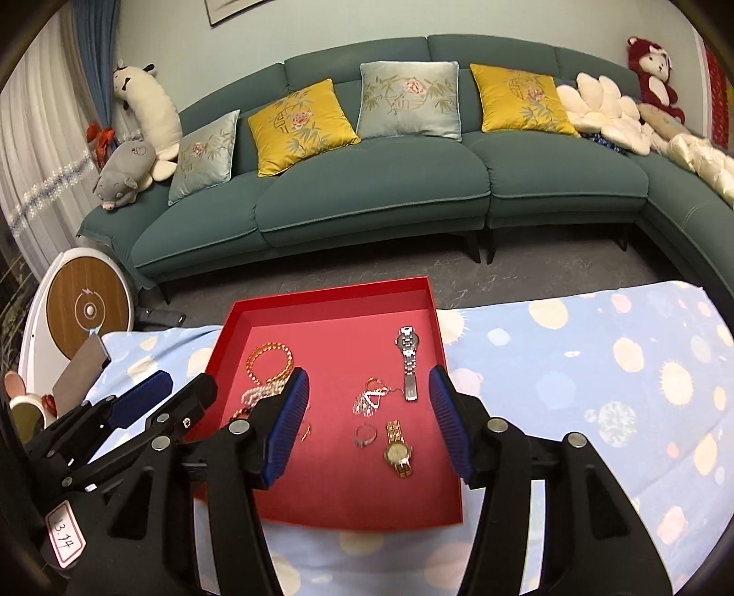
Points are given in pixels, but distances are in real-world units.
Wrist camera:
Prompt: I'm wondering how far pixel (571,250) is from pixel (399,312).
Response: approx. 96.6 cm

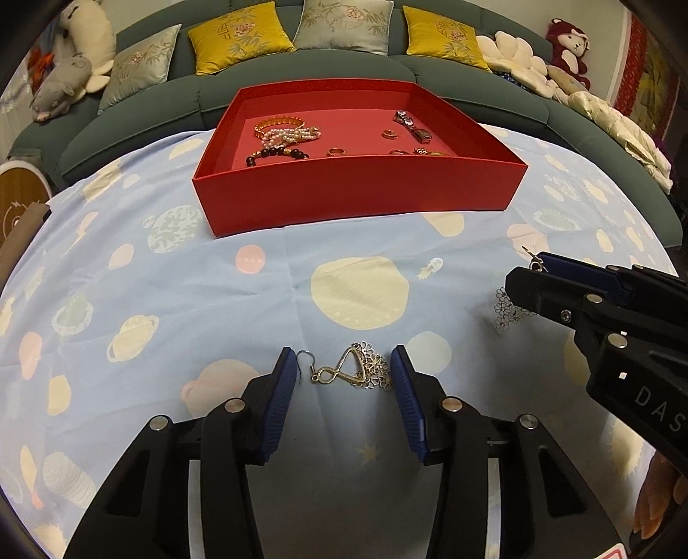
Prompt: I'm wondering how far pixel (532,182) is from pixel (211,321).
Response: approx. 34.5 cm

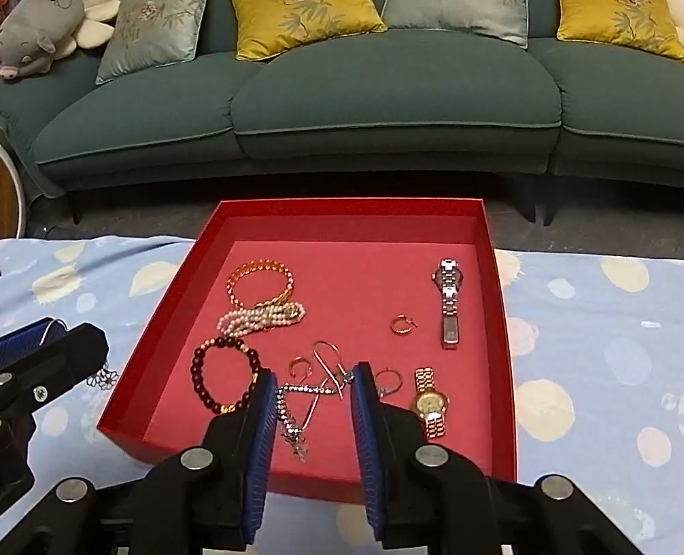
Prompt: I'm wondering how far pixel (521,172) is from pixel (351,435).
Response: approx. 81.7 cm

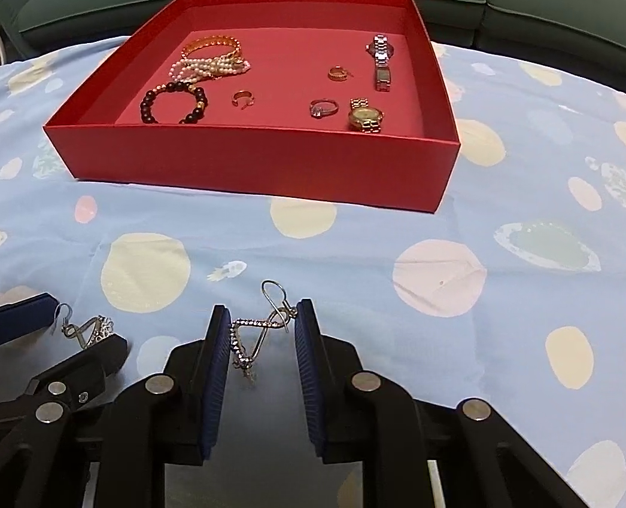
Prompt: I'm wondering how far pixel (73,333) is from pixel (415,188).
Response: approx. 19.0 cm

